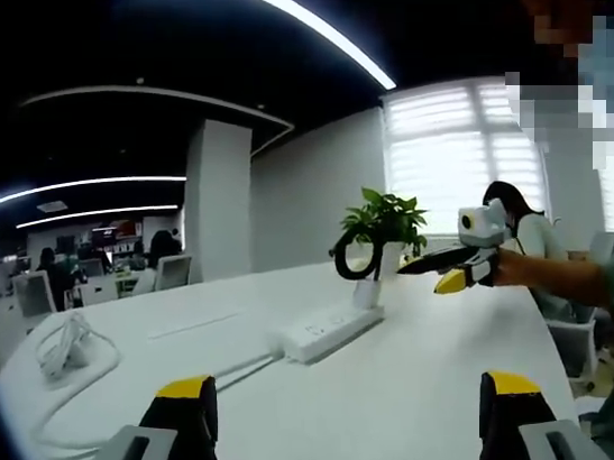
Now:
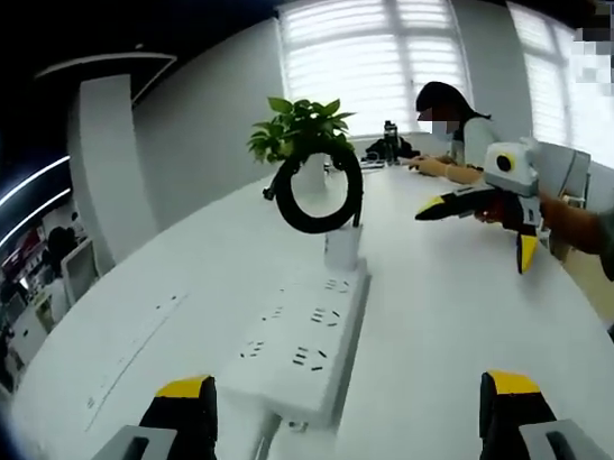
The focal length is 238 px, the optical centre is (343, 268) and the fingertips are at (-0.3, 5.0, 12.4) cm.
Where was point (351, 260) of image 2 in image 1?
[368, 303]
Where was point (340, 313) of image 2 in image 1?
[333, 326]
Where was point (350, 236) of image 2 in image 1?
[371, 286]
